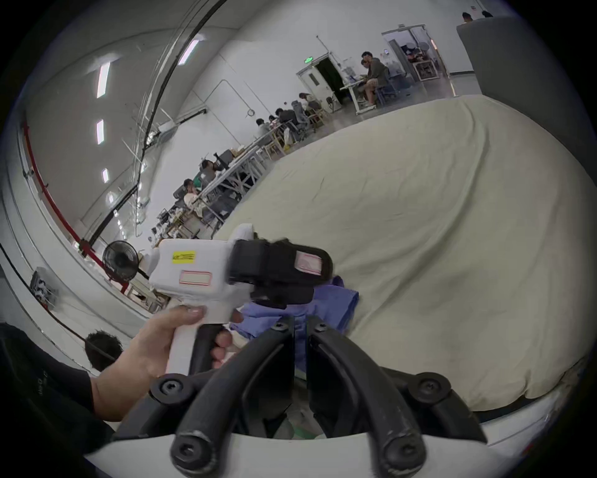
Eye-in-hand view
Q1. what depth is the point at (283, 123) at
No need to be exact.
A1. 4069 millimetres.

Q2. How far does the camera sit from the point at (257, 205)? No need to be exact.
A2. 1016 millimetres.

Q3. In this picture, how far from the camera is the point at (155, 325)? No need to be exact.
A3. 136 millimetres.

